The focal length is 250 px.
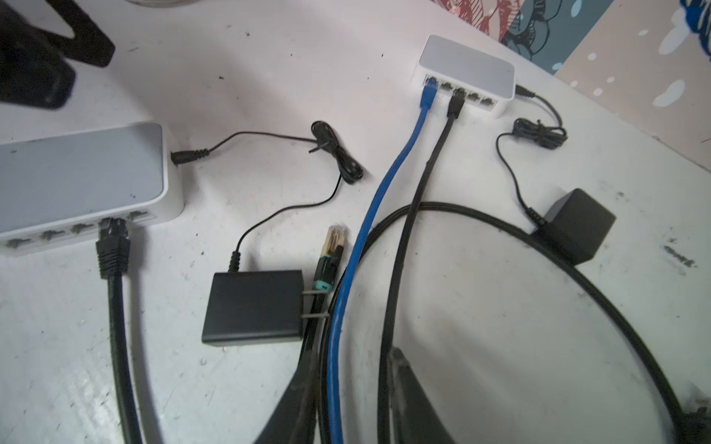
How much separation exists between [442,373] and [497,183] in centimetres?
15.9

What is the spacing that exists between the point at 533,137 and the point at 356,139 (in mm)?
172

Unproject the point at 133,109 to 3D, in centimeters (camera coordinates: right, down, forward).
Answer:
(-18.9, -8.7, 21.3)

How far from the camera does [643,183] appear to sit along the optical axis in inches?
9.89

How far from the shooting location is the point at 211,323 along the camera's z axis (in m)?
0.13

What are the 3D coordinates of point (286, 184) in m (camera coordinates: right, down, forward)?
(-0.054, -0.025, 0.199)

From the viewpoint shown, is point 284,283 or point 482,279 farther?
point 482,279

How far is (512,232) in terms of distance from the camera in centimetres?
20.1

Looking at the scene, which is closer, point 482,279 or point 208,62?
point 482,279

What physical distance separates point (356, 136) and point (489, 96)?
0.14m

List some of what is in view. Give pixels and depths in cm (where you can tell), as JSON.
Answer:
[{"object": "black adapter", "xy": [254, 307], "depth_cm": 13.5}, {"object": "blue cable", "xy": [369, 215]}]

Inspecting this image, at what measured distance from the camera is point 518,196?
0.22 metres

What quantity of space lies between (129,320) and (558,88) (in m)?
0.46

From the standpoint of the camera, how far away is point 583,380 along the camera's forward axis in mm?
163

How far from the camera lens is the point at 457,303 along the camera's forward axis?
174 millimetres

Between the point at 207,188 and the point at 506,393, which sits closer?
the point at 506,393

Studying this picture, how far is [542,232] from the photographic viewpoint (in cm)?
19.1

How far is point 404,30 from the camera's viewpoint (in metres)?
0.32
